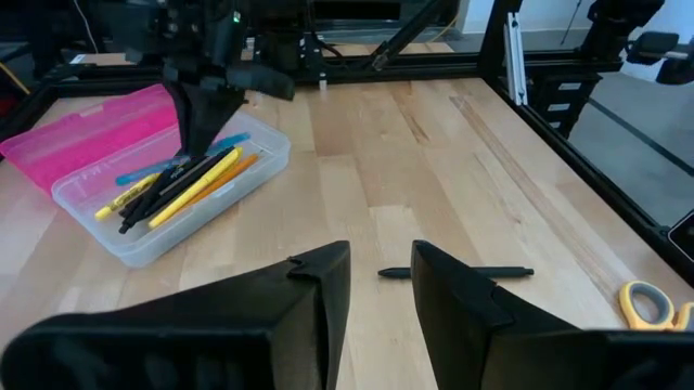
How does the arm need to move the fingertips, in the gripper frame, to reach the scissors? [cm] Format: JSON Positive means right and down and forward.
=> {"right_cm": 25.2, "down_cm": 14.1, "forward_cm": 14.4}
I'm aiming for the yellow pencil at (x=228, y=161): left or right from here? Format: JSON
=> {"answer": "left"}
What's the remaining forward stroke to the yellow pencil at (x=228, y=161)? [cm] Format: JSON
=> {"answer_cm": 30.7}
